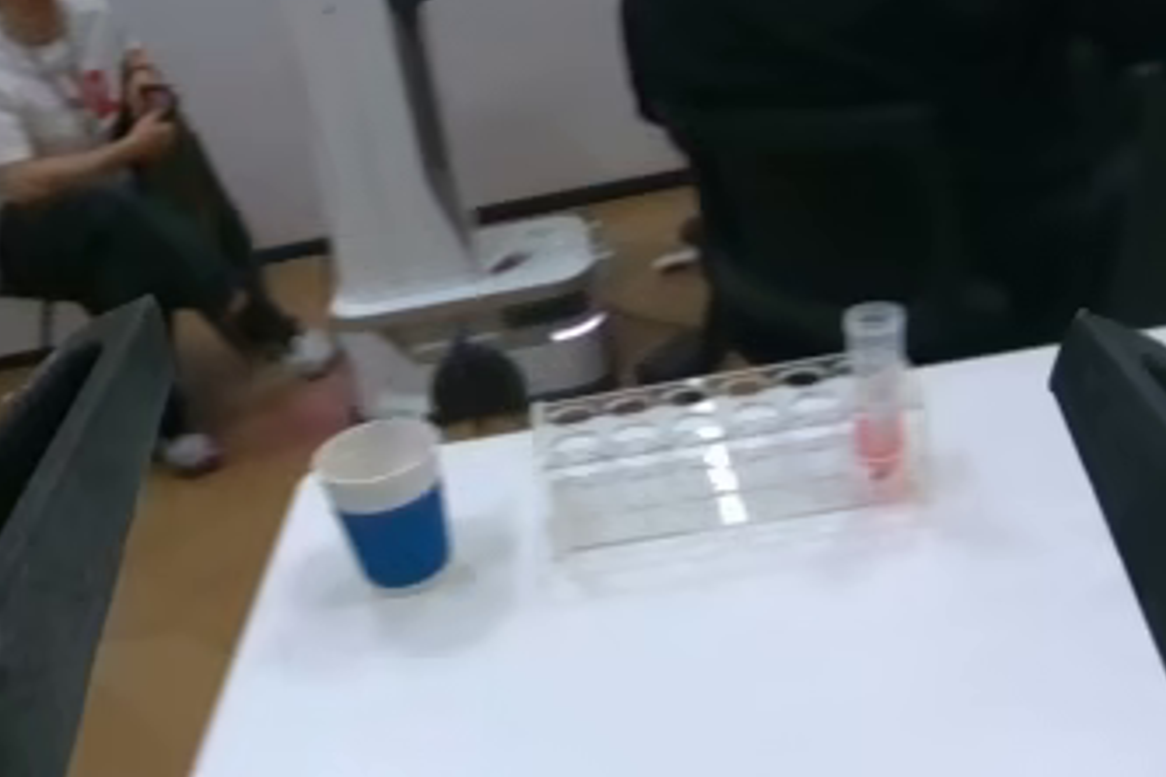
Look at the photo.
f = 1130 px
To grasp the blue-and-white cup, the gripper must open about 63 mm.
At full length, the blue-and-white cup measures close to 103 mm.
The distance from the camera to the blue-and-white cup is 716 mm.
